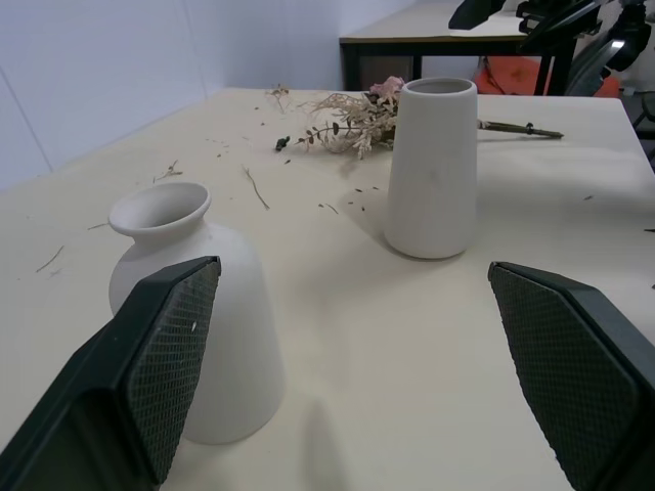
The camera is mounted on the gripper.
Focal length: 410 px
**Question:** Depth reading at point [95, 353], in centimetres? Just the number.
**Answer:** 6.2

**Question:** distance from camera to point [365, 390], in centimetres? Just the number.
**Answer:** 24.3

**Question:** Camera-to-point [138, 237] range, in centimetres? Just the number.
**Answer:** 17.0

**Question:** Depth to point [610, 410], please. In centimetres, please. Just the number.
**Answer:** 6.2

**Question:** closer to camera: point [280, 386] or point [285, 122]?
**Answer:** point [280, 386]

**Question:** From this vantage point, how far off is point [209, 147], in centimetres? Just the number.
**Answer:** 62.5

